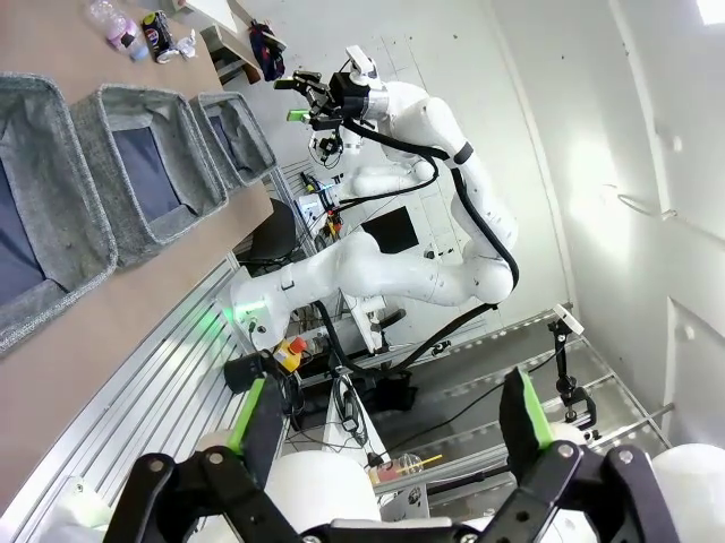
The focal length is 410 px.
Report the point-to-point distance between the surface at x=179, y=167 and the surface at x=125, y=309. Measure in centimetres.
31.3
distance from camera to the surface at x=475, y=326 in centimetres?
418.6
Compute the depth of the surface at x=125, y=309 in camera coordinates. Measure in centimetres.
45.0
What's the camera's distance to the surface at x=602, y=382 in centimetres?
319.3
